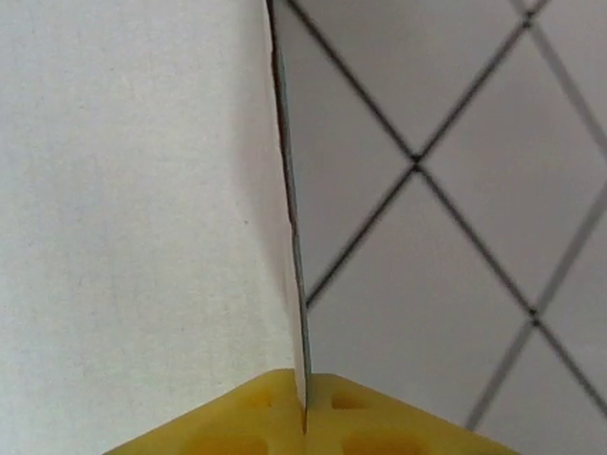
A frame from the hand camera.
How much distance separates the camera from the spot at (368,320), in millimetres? 218 mm.
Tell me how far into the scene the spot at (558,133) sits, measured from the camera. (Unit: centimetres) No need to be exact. 27 cm.
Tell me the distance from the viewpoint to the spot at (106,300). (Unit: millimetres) 170 mm.
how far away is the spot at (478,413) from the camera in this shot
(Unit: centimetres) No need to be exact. 25 cm.
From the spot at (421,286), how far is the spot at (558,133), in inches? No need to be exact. 4 in.
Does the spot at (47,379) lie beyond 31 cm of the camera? Nope.
